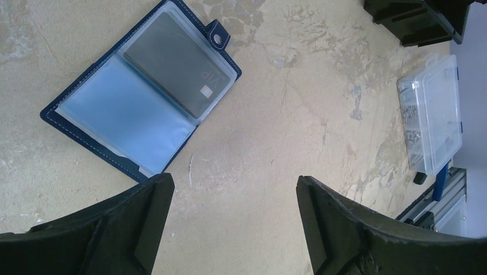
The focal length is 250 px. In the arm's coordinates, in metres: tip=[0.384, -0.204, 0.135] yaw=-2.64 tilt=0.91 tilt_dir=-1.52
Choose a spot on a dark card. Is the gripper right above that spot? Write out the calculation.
Dark card: pixel (165, 54)
Where the gripper would land: (180, 157)
Offset right in the image ≈ -0.020 m
Offset up in the image ≈ 0.097 m
Image right, in the arm's axes = (cos(yaw), sin(yaw)) = (cos(-2.64), sin(-2.64)) = (-0.877, -0.481)
Image up, in the arm's axes = (-sin(yaw), cos(yaw)) = (0.481, -0.877)
Move = offset right × image right + offset up × image up = -0.020 × (-0.877, -0.481) + 0.097 × (0.481, -0.877) = (0.064, -0.075) m
Target = tip + move = (0.384, -0.204) + (0.064, -0.075) = (0.448, -0.279) m
Length of the move = √(0.064² + (-0.075)²) = 0.099 m
Lined up (within 0.02 m)? 0.099 ≥ 0.02, so no
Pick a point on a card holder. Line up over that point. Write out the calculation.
Card holder: pixel (131, 111)
Where the gripper would land: (180, 157)
Offset right in the image ≈ -0.048 m
Offset up in the image ≈ 0.044 m
Image right, in the arm's axes = (cos(yaw), sin(yaw)) = (cos(-2.64), sin(-2.64)) = (-0.877, -0.481)
Image up, in the arm's axes = (-sin(yaw), cos(yaw)) = (0.481, -0.877)
Move = offset right × image right + offset up × image up = -0.048 × (-0.877, -0.481) + 0.044 × (0.481, -0.877) = (0.063, -0.015) m
Target = tip + move = (0.384, -0.204) + (0.063, -0.015) = (0.447, -0.219) m
Length of the move = √(0.063² + (-0.015)²) = 0.065 m
Lined up already (within 0.02 m)? 0.065 ≥ 0.02, so no
